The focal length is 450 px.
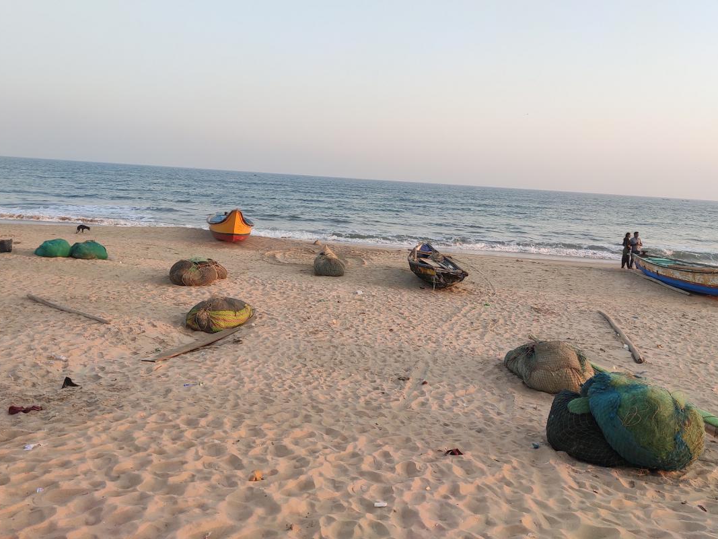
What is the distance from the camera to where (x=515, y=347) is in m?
8.10

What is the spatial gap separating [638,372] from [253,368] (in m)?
6.01

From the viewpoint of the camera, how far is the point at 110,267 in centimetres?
1214

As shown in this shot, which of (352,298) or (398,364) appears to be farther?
(352,298)

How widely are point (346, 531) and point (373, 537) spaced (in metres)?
0.19

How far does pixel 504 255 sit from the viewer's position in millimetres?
21061

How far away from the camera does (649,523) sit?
131 inches

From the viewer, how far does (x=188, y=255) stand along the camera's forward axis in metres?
15.5

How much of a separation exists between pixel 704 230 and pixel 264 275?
42490 mm

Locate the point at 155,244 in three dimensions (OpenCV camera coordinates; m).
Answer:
(-7.75, -0.96, 17.28)

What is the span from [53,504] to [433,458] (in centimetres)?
306

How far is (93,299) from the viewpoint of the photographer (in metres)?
9.14

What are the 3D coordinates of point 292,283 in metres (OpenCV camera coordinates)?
(-1.76, 0.37, 11.94)

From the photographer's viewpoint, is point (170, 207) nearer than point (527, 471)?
No

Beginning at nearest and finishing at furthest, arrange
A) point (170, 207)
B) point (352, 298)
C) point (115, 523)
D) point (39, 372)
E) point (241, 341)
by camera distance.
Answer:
1. point (115, 523)
2. point (39, 372)
3. point (241, 341)
4. point (352, 298)
5. point (170, 207)

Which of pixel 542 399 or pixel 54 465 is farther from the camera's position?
pixel 542 399

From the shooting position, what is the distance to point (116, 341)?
23.3ft

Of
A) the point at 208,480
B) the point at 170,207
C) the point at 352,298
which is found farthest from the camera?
the point at 170,207

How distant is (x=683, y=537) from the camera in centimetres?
316

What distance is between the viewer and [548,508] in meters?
3.54

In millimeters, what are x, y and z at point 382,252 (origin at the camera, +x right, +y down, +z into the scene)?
(1007, -721, 18727)

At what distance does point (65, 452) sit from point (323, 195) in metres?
55.6

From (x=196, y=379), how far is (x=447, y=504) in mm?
3764
